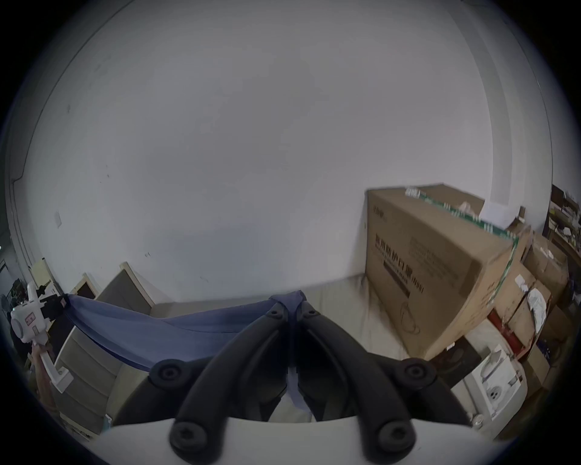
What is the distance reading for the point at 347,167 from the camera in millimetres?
690

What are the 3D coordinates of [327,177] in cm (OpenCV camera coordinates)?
(16.0, -23.7, 70.6)

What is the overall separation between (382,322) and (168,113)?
1328 mm

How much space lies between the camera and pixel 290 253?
851 mm

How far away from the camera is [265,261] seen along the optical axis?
85.9cm

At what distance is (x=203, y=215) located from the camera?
28.71 inches

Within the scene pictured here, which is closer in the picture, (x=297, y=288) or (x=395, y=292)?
(x=395, y=292)

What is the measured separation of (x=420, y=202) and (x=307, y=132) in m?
0.518

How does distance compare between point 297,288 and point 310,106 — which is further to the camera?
point 297,288

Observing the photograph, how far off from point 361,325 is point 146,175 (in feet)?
4.007

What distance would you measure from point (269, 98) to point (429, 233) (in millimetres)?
727

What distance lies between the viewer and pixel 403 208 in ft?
1.583

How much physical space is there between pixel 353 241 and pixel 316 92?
2.364 ft

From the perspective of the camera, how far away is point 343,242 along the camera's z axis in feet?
2.797

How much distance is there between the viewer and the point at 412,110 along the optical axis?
0.558 metres

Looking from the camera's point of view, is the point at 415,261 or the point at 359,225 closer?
the point at 415,261

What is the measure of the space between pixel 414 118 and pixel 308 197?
0.692 meters

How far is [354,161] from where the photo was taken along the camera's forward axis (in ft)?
2.225

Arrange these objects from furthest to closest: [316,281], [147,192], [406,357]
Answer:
[316,281], [147,192], [406,357]

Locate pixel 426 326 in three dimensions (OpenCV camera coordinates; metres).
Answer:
(0.427, 0.293, 0.371)

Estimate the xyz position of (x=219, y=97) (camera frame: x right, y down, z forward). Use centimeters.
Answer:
(-29.0, -55.2, 52.2)

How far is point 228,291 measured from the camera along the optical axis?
924 mm

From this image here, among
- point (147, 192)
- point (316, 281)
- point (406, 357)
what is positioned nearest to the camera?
point (406, 357)
